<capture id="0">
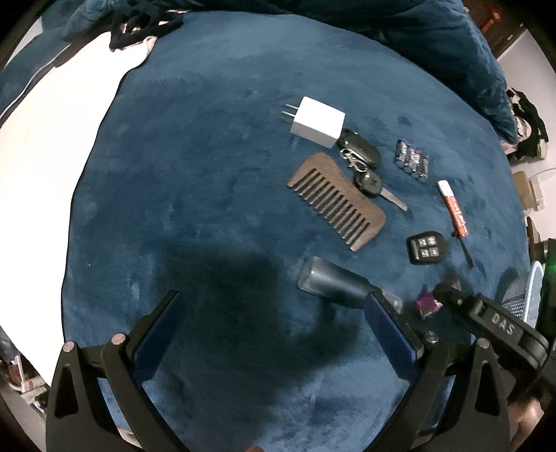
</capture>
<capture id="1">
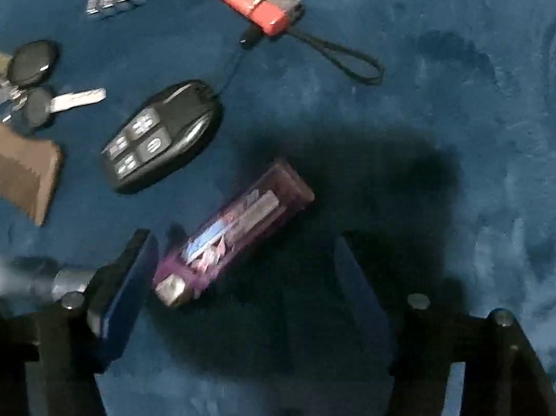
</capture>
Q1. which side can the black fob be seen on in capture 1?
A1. Left

